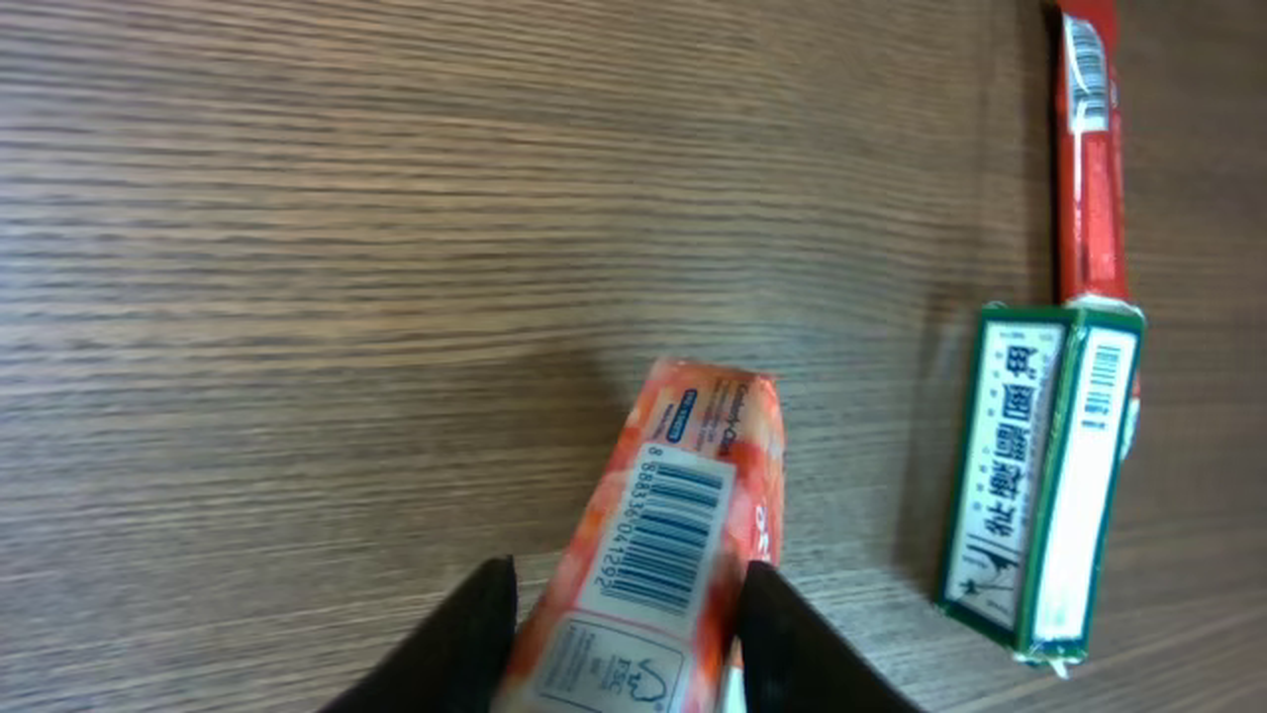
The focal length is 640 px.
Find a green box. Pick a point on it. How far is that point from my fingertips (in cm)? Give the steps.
Where the fingertips would meet: pixel (625, 590), depth ~ 9.5 cm
Green box: pixel (1050, 426), depth ~ 16.8 cm
Ahead = object depth - fingertip depth = 16.8 - 9.5 = 7.3 cm
Right of the fingertips ~ 11.2 cm
Down from the fingertips ~ -1.6 cm
Distance = sqrt(ahead**2 + right**2 + down**2) = sqrt(7.3**2 + 11.2**2 + (-1.6)**2) = 13.5 cm
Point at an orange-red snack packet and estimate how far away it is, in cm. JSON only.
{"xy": [622, 642], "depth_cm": 7.8}
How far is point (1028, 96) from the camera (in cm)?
19.1
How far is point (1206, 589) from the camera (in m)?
0.24
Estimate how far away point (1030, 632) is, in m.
0.17
